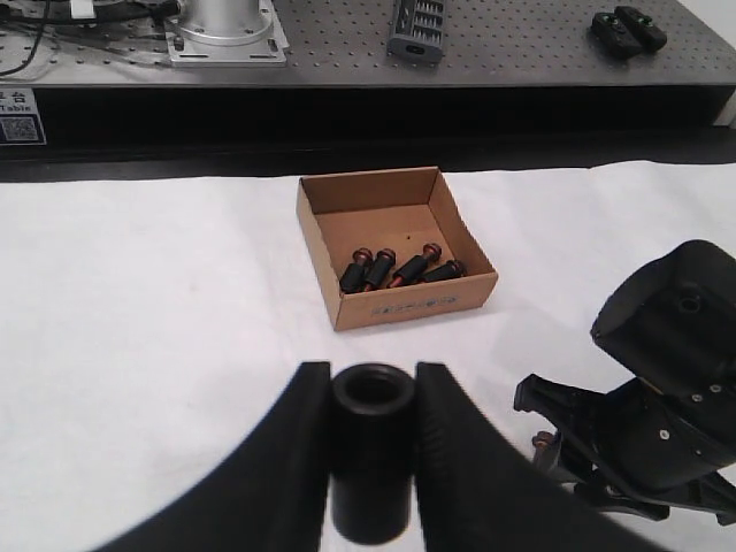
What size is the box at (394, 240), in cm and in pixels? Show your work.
Real size ≈ 15.5 cm
Opposite edges: (311, 256), (466, 228)
Size in the image = √((466 − 311)² + (256 − 228)²) = 158 px
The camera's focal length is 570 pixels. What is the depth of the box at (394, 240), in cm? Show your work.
Distance from the camera = focal length × real size ÷ size in the image = 570 × 15.5 ÷ 158 = 55.9 cm
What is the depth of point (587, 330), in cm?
55.8
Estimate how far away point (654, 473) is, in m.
0.324
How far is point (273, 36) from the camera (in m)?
0.688
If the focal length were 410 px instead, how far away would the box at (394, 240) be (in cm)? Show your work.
Distance from the camera = focal length × real size ÷ size in the image = 410 × 15.5 ÷ 158 = 40.2 cm
